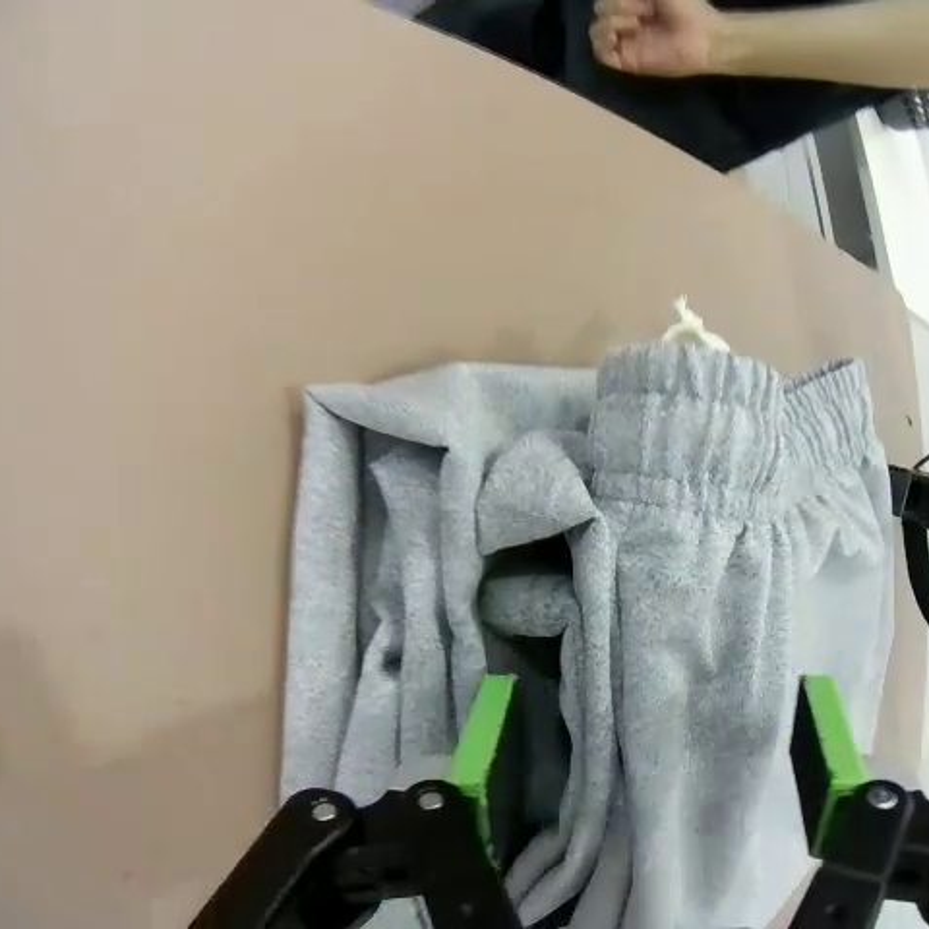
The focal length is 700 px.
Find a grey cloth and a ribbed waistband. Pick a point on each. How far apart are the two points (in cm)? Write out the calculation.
Grey cloth: pixel (666, 517), depth ≈ 15.1 cm
Ribbed waistband: pixel (701, 426), depth ≈ 15.2 cm
Difference across the image ≈ 2.2 cm
Depth difference = 15.2 - 15.1 = 0.1 cm
Distance = √(difference across the image² + depth difference²) = √(2.2² + 0.1²) = 2.2 cm
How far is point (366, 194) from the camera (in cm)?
17.7
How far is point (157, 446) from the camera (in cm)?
13.4
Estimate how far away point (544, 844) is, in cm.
15.6
